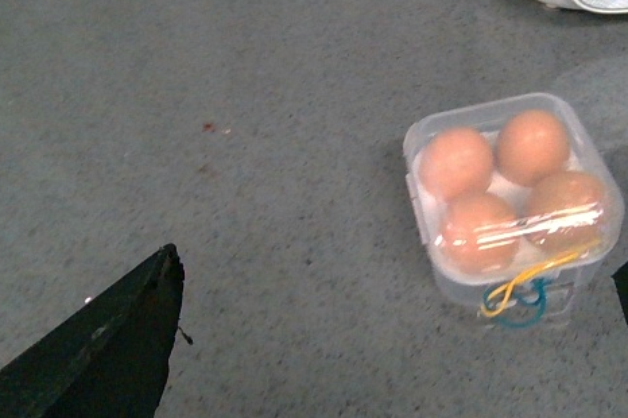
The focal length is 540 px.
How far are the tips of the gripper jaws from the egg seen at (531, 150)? 21.5 cm.
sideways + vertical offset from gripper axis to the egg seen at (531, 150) Right: 9.1 cm and down: 7.7 cm.
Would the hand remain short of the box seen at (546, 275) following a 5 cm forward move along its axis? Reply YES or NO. YES.
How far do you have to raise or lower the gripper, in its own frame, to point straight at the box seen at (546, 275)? Down: 11.9 cm.
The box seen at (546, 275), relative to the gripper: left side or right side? Right.
